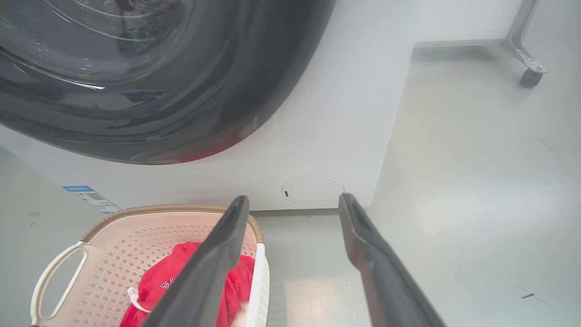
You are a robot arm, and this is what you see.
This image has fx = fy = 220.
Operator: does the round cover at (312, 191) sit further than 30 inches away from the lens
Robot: No
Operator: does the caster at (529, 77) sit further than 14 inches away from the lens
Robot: Yes
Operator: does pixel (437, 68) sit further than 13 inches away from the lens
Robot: Yes
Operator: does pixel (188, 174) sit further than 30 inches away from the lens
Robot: No
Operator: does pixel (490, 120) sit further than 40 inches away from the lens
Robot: No
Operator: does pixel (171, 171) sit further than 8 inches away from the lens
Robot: Yes
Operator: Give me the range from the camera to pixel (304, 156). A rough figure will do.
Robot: 12 inches
